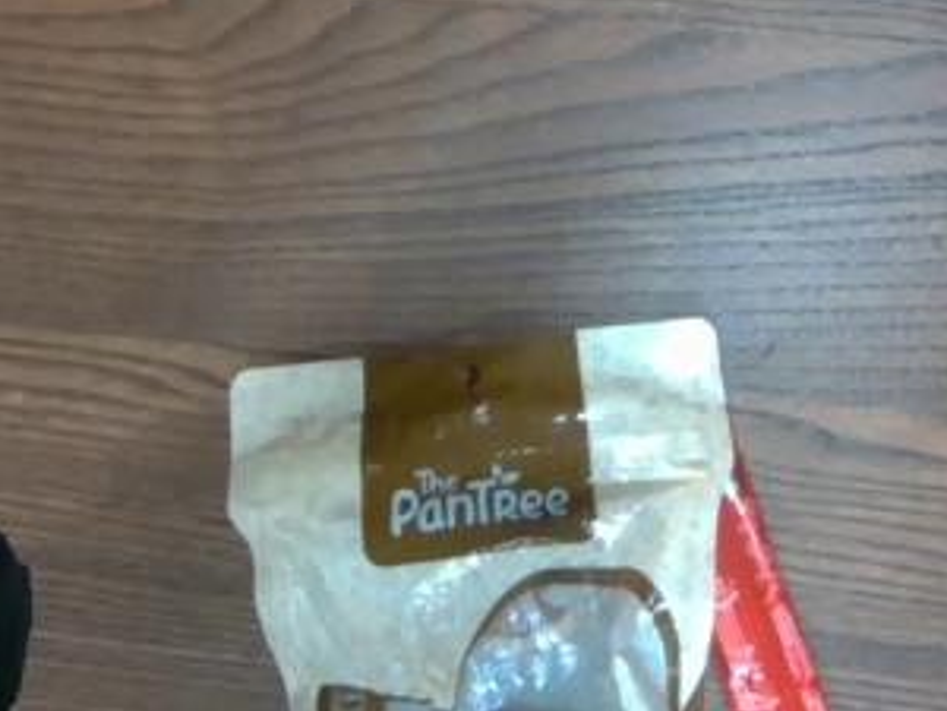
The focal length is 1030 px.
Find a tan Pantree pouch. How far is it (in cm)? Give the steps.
Position in the image: (478, 481)
Edges: (254, 556), (711, 556)
Apparent size = 711 - 254 = 457 px
Real size ≈ 14.1 cm
Distance from the camera = focal length * real size / apparent size = 1030 * 14.1 / 457 = 31.8 cm
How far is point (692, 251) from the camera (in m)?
0.338
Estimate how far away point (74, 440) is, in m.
0.337
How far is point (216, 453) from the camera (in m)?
0.335
